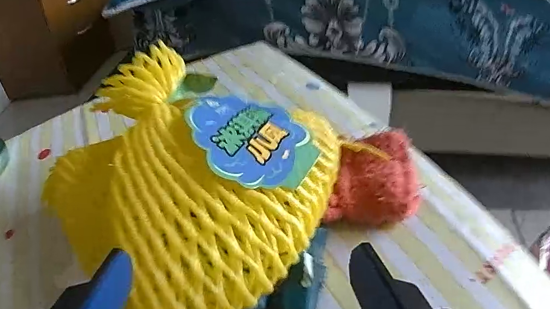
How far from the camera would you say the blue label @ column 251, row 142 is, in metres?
0.157m
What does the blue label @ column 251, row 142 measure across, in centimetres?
6.2cm
